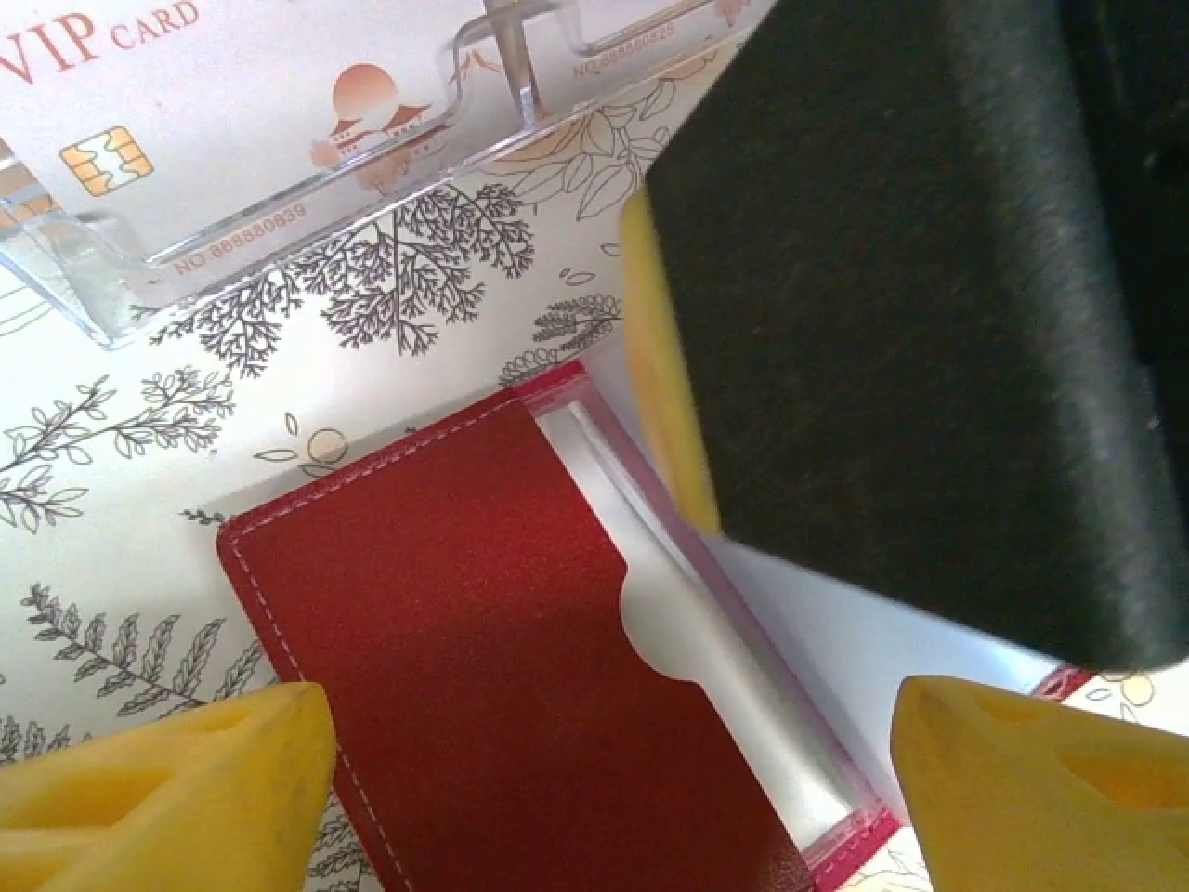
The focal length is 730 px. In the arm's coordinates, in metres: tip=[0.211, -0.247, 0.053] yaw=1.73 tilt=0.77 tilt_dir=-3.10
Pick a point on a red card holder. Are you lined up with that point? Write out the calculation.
Red card holder: pixel (439, 580)
Where the gripper would land, going straight down: (593, 704)
Offset right in the picture ≈ -0.026 m
Offset up in the picture ≈ 0.020 m
Picture right, in the arm's axes = (cos(yaw), sin(yaw)) = (cos(1.73), sin(1.73)) = (-0.159, 0.987)
Picture up, in the arm's axes = (-sin(yaw), cos(yaw)) = (-0.987, -0.159)
Move = offset right × picture right + offset up × picture up = -0.026 × (-0.159, 0.987) + 0.020 × (-0.987, -0.159) = (-0.016, -0.029) m
New position = tip + move = (0.211, -0.247) + (-0.016, -0.029) = (0.195, -0.276) m
Distance to move = √((-0.016)² + (-0.029)²) = 0.033 m
Lined up (within 0.02 m)? 0.033 ≥ 0.02, so no
